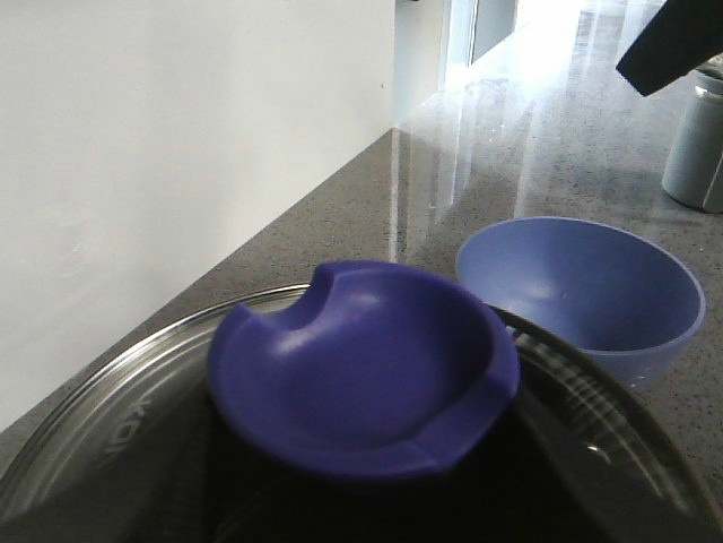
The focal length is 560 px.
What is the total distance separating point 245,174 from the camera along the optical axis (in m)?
0.495

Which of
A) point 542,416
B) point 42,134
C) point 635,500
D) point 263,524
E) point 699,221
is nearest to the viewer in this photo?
point 635,500

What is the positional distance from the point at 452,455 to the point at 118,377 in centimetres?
11.6

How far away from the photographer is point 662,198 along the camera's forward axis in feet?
1.940

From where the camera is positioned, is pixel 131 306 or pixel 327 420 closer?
pixel 327 420

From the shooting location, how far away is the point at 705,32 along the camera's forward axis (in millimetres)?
257

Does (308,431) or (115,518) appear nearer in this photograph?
(115,518)

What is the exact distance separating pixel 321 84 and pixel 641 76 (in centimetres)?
35.1

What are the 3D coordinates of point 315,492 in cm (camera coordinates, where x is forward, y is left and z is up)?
(14.3, 1.2, -6.2)

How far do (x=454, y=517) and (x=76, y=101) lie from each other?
1.027ft

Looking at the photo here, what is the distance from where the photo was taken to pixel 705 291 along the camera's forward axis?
454mm

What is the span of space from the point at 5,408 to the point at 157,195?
16.4cm

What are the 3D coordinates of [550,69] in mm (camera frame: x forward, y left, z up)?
(993, -334, 317)

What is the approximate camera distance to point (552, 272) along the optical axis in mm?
420

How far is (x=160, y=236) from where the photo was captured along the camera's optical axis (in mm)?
418

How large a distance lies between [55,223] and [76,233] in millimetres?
16

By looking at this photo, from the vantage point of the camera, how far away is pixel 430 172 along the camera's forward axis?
25.21 inches

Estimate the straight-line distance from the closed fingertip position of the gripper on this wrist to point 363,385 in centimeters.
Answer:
0.5

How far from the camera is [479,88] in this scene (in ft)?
2.968

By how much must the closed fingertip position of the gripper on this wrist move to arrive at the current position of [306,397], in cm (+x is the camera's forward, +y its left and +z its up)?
(-0.3, 1.1, 0.3)

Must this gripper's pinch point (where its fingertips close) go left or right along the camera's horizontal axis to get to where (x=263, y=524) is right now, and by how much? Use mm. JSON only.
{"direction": "left", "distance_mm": 24}

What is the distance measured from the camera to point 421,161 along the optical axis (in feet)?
2.185

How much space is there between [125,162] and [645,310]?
37.1cm

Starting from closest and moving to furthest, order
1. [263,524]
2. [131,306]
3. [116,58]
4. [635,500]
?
[635,500] → [263,524] → [116,58] → [131,306]

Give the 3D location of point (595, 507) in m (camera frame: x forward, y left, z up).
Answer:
(0.080, -0.033, -0.036)

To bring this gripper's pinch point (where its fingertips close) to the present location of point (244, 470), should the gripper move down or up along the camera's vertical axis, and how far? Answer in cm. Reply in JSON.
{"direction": "down", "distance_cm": 2.0}
